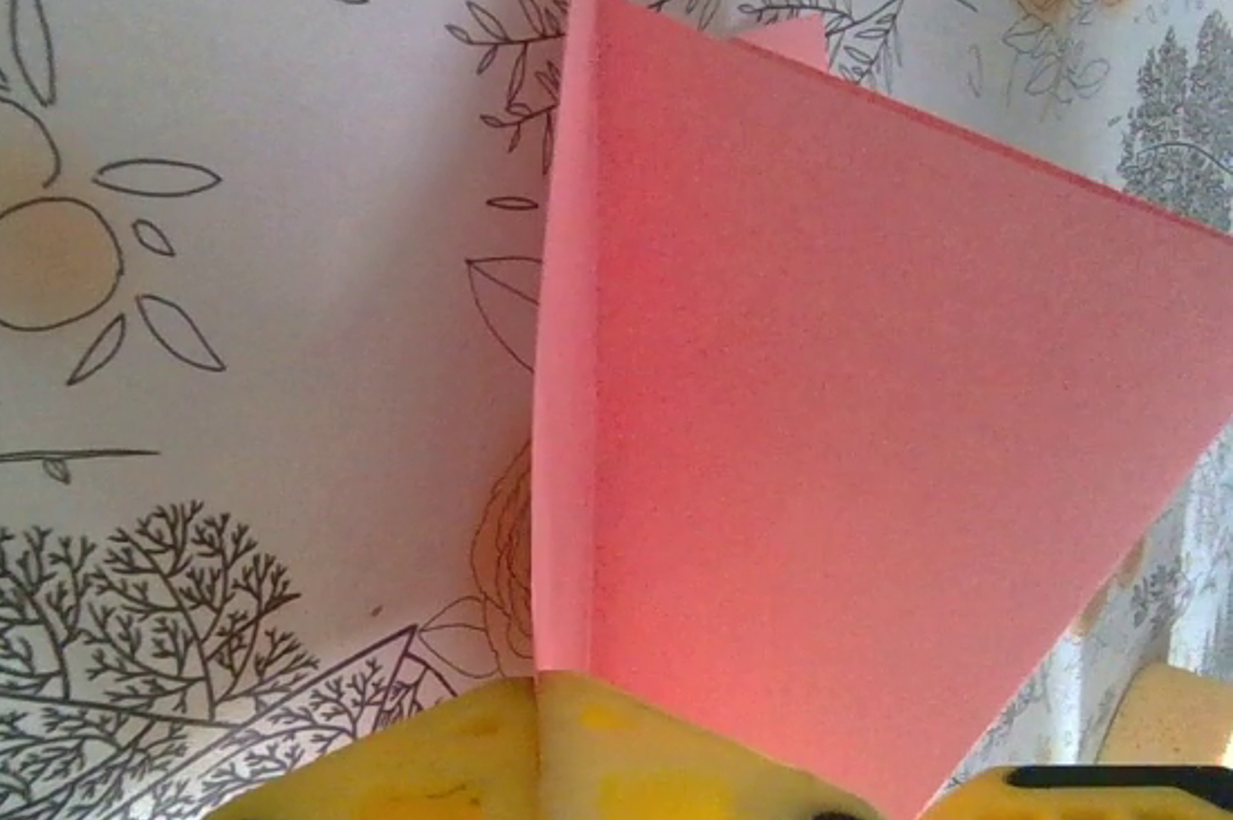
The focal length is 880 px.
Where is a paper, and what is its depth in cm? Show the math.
Location: (891, 388)
Endpoints: (543, 314), (1121, 554)
Apparent size = √((1121 − 543)² + (554 − 314)²) = 626 px
True size ≈ 8.0 cm
Distance from the camera = focal length × true size ÷ apparent size = 880 × 8.0 ÷ 626 = 11.2 cm
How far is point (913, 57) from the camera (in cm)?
16.1
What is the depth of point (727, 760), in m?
0.071
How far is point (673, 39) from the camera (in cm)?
10.8
